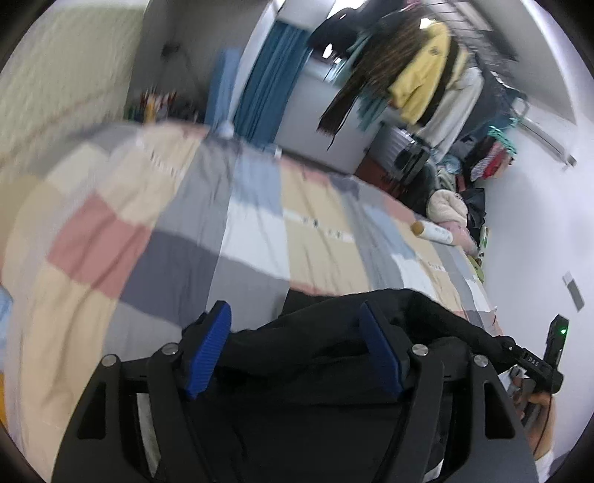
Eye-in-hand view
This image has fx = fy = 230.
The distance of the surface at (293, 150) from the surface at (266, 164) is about 159 cm.
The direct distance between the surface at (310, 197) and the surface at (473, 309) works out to 84 cm.
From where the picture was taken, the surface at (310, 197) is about 72 cm away.
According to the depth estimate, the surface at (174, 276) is 37 cm from the camera.
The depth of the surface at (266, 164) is 74 cm.
